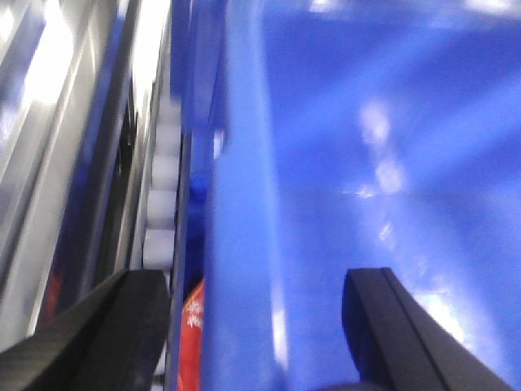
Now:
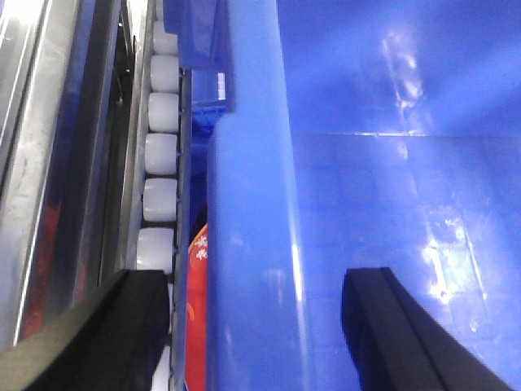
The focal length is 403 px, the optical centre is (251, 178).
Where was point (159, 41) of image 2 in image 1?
[164, 113]
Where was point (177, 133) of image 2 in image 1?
[177, 186]
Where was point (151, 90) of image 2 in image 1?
[154, 150]
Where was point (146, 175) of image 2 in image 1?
[147, 223]
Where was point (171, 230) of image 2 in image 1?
[167, 273]
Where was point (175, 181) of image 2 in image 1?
[173, 228]
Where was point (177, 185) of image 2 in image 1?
[174, 232]
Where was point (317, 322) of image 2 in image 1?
[302, 362]
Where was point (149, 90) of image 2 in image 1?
[153, 150]
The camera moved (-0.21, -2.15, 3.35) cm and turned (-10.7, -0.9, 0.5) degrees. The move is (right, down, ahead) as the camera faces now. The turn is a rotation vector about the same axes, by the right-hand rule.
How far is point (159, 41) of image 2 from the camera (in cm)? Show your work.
In image 1: (164, 113)
Lens distortion: small
Without the rotation = (164, 113) rotated by (10.7, 0.9, -0.5) degrees = (166, 34)
Parallax in x = 166 - 159 = 7 px, too small to triangulate
Estimated depth ≈ 33.0 cm
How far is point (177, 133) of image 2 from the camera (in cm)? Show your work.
In image 1: (177, 186)
Lens distortion: small
Without the rotation = (177, 186) rotated by (10.7, 0.9, -0.5) degrees = (182, 111)
Parallax in y = 111 - 133 = -22 px
Pixels from centre = 111 - 178 = -67 px
Depth = (focal length × move down - pixels from centre × move ahead) / parallax = (403 × (-2.15) - (-67) × 3.35) / (-22) = (-866.45 - (-224.45)) / (-22) = -642 / (-22) = 29.2 cm
